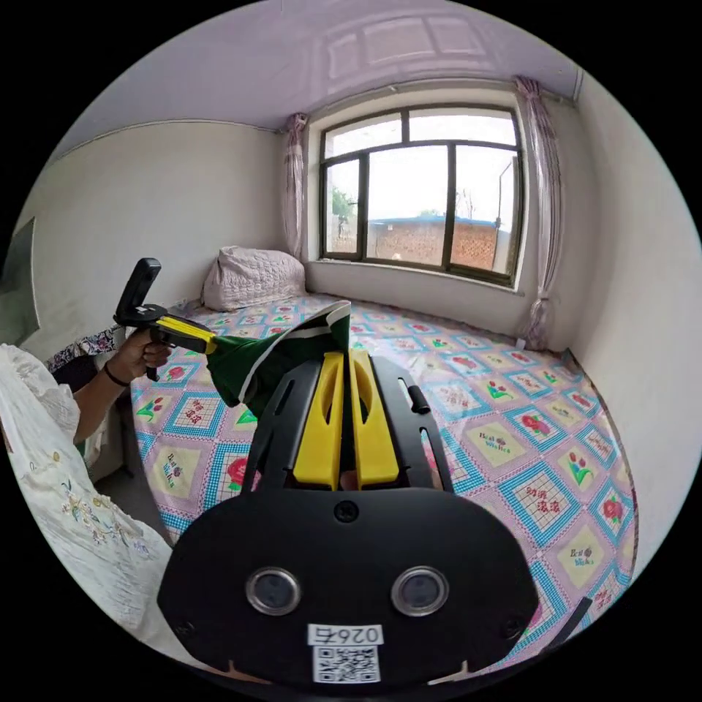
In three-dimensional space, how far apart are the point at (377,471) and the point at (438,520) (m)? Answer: 0.025 meters
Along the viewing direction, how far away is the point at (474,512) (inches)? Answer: 1.6 inches
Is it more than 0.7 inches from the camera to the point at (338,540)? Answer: yep
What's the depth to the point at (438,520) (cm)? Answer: 4.1 centimeters
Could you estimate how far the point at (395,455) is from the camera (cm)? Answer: 6.5 centimeters
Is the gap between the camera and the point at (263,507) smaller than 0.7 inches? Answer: nope
